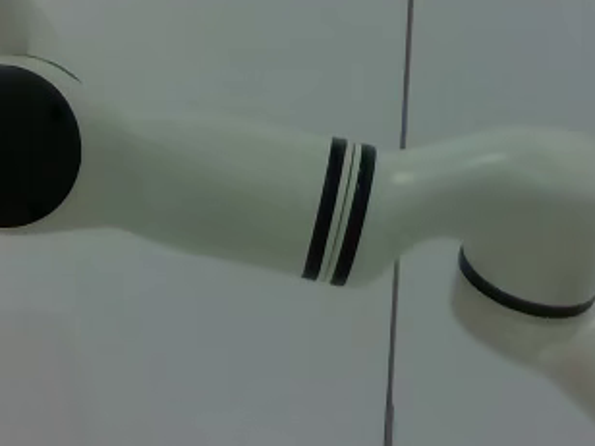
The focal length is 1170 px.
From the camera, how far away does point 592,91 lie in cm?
75.7

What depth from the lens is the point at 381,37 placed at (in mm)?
743

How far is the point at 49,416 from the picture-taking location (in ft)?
2.314

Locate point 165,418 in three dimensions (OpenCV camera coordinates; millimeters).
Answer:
(-81, 119, 713)

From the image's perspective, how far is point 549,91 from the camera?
75.4 cm

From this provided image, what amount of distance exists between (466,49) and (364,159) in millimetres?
334

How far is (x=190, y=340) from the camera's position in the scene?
2.346 feet

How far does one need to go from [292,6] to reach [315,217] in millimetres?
334

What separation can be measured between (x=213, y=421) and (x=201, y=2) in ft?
0.853

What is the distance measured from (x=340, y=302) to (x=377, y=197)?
295mm

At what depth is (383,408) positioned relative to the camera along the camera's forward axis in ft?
2.389

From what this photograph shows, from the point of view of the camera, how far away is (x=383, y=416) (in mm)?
728

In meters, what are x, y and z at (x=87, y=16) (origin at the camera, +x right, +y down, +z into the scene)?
(-0.129, -0.127, 0.723)

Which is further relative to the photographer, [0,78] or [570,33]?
[570,33]

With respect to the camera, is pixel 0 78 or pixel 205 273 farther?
pixel 205 273

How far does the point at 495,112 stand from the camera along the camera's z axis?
2.458ft

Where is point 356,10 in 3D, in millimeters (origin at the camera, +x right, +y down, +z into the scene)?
(37, -135, 742)

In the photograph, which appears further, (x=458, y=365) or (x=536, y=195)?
(x=458, y=365)

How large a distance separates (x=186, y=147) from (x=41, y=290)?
31.2 centimetres

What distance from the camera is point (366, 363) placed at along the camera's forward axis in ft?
2.378

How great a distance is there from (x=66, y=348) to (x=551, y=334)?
33.2 centimetres
